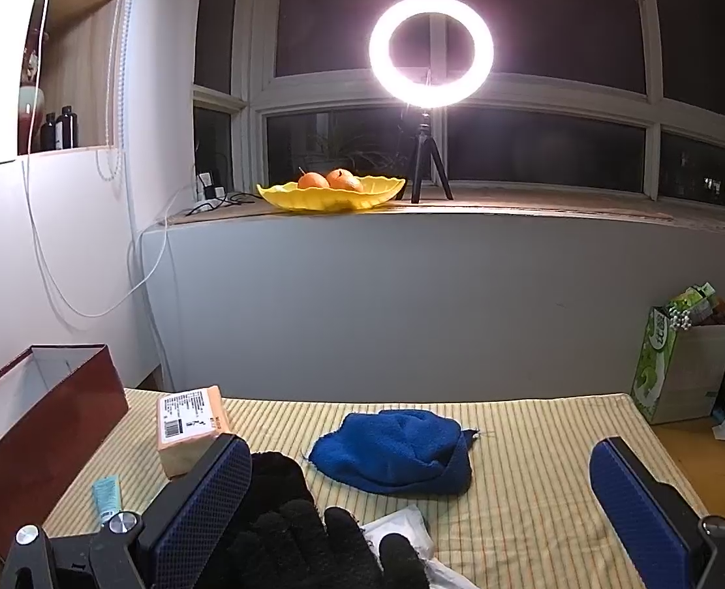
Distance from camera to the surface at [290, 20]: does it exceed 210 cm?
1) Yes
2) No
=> 2)
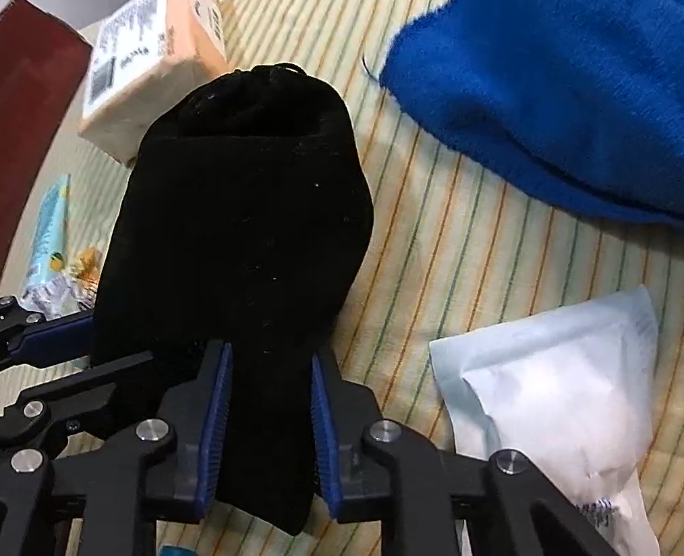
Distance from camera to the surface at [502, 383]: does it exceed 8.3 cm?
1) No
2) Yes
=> 2)
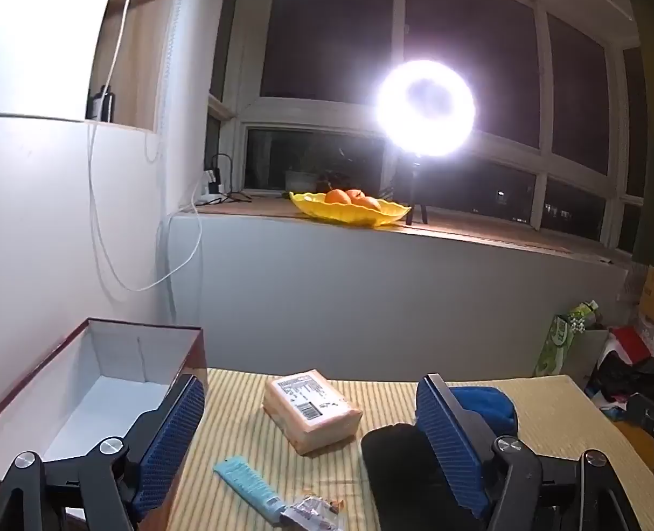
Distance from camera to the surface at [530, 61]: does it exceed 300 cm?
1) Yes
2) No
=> 2)
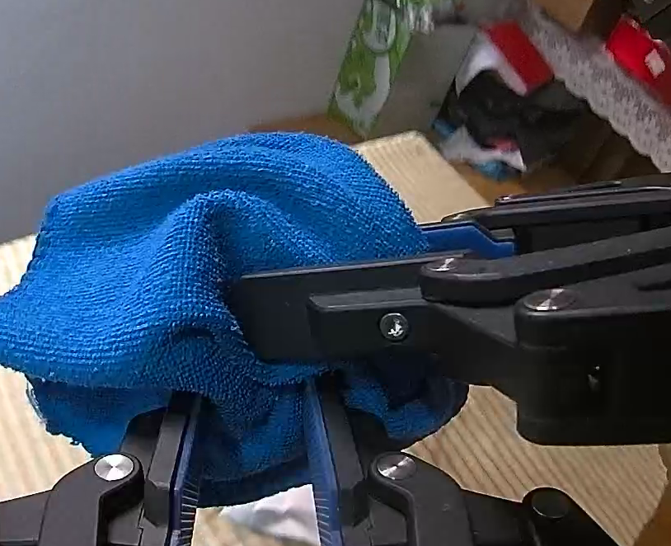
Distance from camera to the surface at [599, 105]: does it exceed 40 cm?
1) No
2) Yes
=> 2)
